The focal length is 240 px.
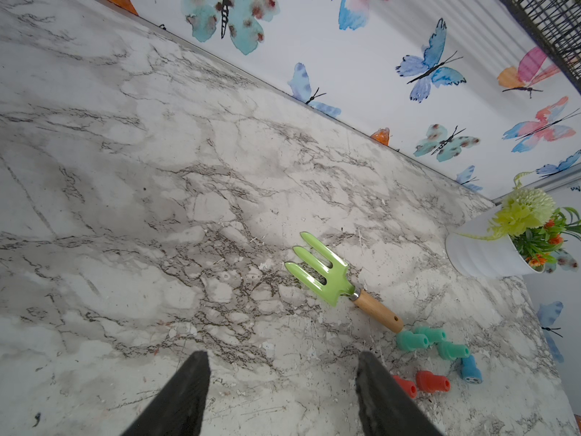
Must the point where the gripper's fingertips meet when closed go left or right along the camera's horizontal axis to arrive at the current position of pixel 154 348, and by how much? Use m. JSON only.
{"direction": "left", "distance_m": 0.126}

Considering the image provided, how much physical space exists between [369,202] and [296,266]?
0.216 meters

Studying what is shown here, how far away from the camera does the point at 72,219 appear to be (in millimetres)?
228

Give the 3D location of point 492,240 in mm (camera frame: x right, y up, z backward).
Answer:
(360, -37, -452)

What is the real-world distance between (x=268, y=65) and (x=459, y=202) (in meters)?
0.572

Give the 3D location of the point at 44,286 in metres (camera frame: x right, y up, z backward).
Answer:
(-0.213, -0.055, -0.201)

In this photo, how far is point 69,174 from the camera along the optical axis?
24.0 centimetres

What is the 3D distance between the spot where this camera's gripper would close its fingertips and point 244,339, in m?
0.195

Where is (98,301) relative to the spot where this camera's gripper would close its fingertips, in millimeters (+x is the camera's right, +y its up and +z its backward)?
(-173, -20, -122)

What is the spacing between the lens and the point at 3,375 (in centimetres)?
17.3

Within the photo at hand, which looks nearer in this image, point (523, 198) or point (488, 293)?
point (523, 198)

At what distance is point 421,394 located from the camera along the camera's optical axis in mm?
364

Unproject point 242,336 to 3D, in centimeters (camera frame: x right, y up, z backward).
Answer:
(-5.4, -12.4, -26.8)

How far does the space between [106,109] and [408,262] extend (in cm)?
51.0

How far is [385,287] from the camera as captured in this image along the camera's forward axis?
16.00 inches

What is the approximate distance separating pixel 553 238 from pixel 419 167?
270mm

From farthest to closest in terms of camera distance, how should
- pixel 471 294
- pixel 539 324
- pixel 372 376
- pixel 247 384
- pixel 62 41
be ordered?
pixel 539 324 → pixel 471 294 → pixel 62 41 → pixel 247 384 → pixel 372 376

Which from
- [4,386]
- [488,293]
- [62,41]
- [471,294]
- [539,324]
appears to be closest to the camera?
[4,386]

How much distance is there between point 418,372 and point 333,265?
202 mm

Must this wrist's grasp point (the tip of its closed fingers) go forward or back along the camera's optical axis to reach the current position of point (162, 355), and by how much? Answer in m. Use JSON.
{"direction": "forward", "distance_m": 0.131}

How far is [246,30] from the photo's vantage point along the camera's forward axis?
0.391 m

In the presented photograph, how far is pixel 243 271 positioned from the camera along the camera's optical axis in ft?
0.970

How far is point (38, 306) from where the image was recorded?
19.5cm

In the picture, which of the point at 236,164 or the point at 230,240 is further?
the point at 236,164

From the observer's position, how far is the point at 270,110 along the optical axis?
427mm

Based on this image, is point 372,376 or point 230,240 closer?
point 372,376

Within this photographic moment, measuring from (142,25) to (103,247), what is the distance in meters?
0.321
